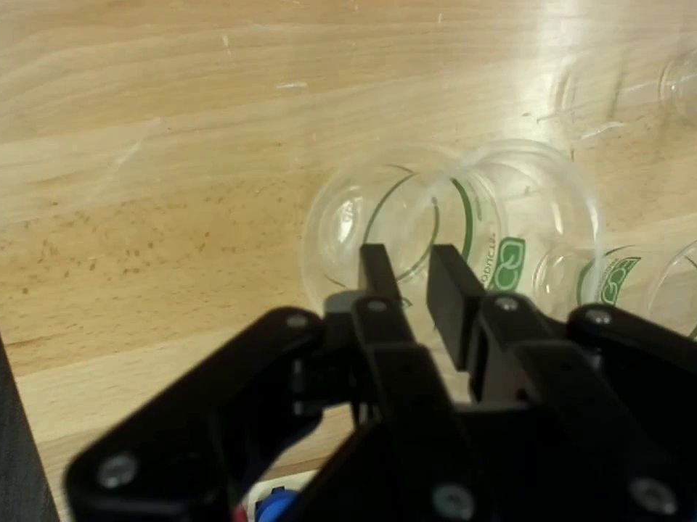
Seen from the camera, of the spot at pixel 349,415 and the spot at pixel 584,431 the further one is the spot at pixel 349,415.
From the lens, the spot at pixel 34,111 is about 0.284 meters away.
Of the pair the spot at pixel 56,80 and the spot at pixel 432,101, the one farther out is the spot at pixel 432,101.
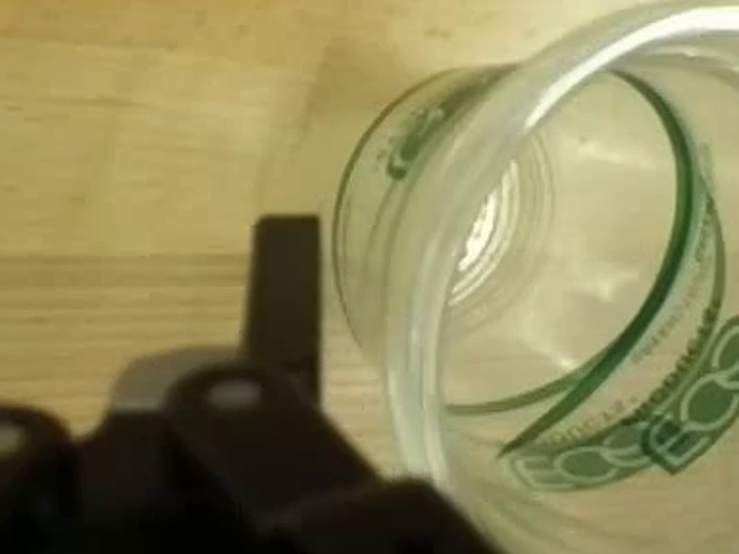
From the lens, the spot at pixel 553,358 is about 0.309 meters away.
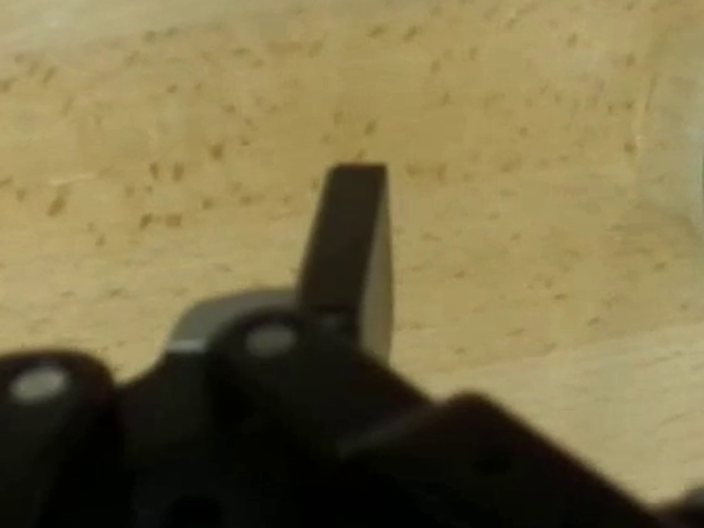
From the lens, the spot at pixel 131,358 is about 0.269 meters away.
